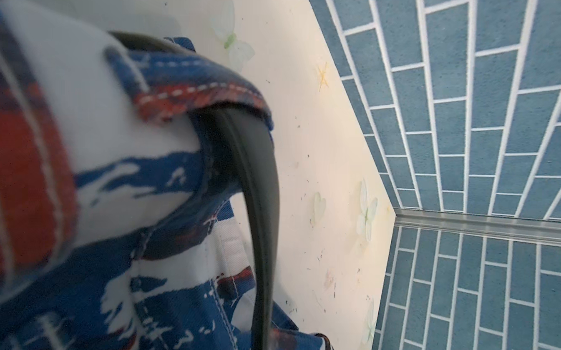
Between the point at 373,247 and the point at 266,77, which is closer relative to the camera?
the point at 266,77

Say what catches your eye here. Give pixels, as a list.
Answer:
- belt [258,203]

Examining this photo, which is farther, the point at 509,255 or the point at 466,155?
the point at 509,255

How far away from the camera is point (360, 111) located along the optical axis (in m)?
0.42

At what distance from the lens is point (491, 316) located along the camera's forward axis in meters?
0.53

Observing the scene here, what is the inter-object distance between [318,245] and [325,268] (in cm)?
3.6

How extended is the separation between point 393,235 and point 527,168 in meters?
0.30

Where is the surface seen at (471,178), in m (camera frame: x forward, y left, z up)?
(0.493, -0.316, -0.009)

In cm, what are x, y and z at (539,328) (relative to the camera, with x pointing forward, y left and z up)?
(49.5, -44.2, -24.8)

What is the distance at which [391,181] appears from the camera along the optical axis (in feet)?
1.85

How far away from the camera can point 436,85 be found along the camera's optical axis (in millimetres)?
353

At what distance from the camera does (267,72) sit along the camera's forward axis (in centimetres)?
23.8

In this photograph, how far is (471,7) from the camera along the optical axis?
270 mm

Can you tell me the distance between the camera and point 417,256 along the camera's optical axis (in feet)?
2.08

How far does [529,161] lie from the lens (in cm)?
42.2

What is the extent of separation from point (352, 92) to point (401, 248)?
41.2 centimetres

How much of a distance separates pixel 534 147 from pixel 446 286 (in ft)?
1.02

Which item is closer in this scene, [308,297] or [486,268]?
[308,297]
